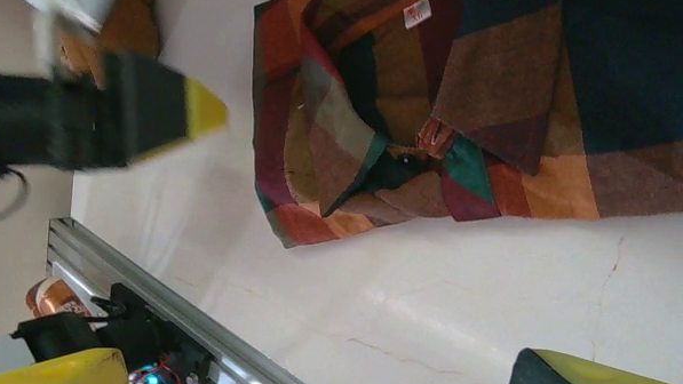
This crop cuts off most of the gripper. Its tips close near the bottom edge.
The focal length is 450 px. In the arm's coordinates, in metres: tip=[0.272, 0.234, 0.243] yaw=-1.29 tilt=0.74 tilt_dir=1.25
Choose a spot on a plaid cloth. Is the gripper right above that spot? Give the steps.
Plaid cloth: at (526, 102)
Spot straight below the gripper: (543, 245)
Offset right in the picture ≈ -0.001 m
Offset up in the picture ≈ 0.080 m
Picture right, in the arm's axes = (cos(yaw), sin(yaw)) = (cos(-1.29), sin(-1.29)) = (0.277, -0.961)
Picture up, in the arm's axes = (-sin(yaw), cos(yaw)) = (0.961, 0.277)
Move = offset right * picture right + offset up * picture up = -0.001 * (0.277, -0.961) + 0.080 * (0.961, 0.277) = (0.077, 0.023) m
Target = tip + move = (0.272, 0.234) + (0.077, 0.023) = (0.349, 0.257) m
Distance to move = sqrt(0.077^2 + 0.023^2) = 0.080 m
Lined up (within 0.02 m)? 0.080 >= 0.02, so no
